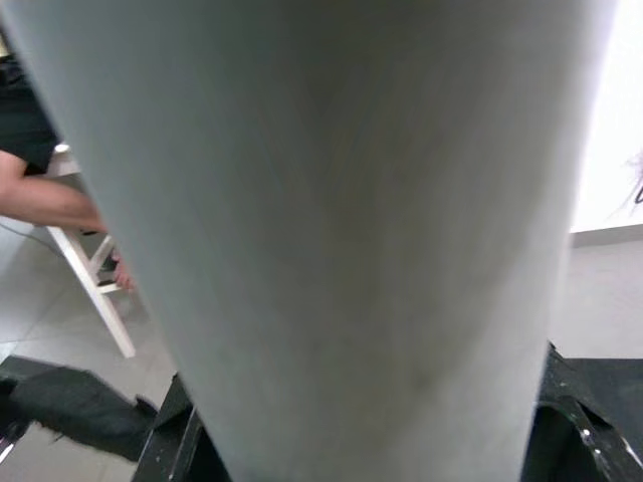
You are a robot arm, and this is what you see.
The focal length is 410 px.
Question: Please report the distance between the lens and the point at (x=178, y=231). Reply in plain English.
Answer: I'd estimate 51 mm.

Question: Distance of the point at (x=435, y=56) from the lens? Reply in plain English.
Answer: 40 mm from the camera.

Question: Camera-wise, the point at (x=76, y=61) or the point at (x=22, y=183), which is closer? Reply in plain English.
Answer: The point at (x=76, y=61) is nearer the lens.

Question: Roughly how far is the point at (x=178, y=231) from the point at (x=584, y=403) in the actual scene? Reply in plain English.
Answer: Around 65 mm, point to point.

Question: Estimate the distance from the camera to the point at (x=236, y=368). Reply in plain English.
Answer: Around 57 mm.

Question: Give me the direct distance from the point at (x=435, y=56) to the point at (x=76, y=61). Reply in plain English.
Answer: Approximately 43 mm.

